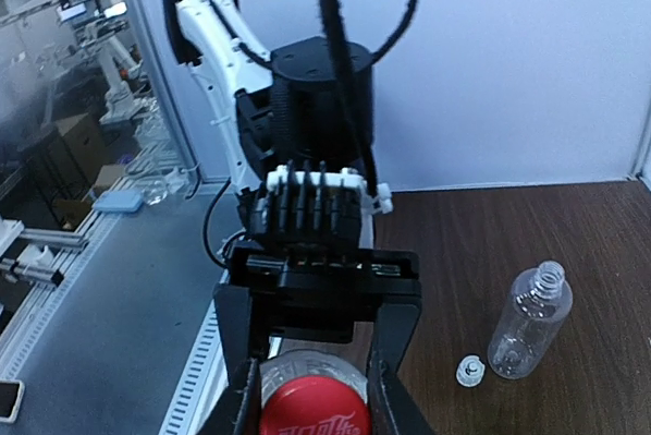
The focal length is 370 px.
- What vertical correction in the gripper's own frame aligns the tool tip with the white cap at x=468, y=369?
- It's 257 millimeters down in the gripper's frame.
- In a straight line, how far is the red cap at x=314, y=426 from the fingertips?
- Looks like 15 millimeters.
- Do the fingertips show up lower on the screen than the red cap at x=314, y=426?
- No.
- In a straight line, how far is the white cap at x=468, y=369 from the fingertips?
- Looks like 367 millimeters.
